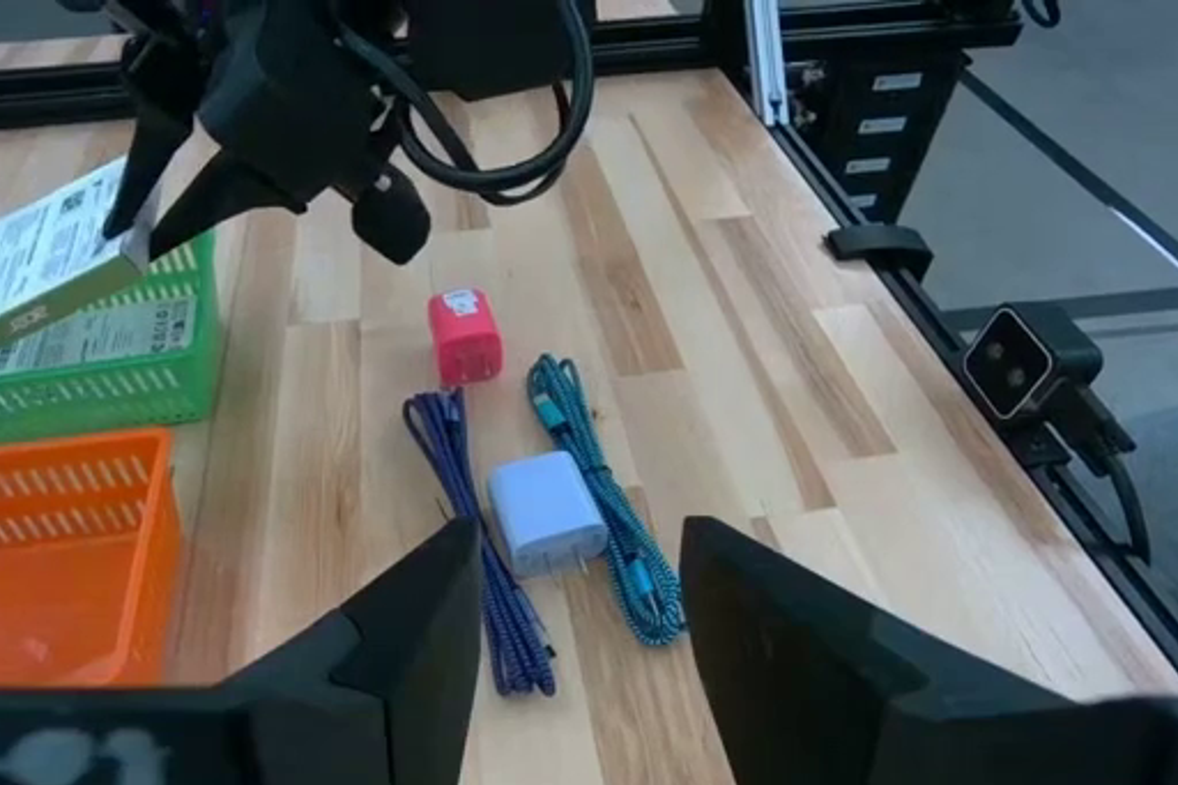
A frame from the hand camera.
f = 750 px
Q: Is the breadth of the white charger block near (544, 512) smaller than 70mm?
A: yes
Q: Is the breadth of the pink cube near (465, 337) smaller than 80mm?
A: yes
Q: If I'm looking through this camera, how far away is the white printed box near (12, 256), in millimeters? Roughly is fine.
A: 332mm
Q: How long is the pink cube near (465, 337) in reality, in millimeters? Roughly is fine.
A: 50mm
Q: Quick one: the white charger block near (544, 512) or the pink cube near (465, 337), which is farther out from the camera?
A: the pink cube
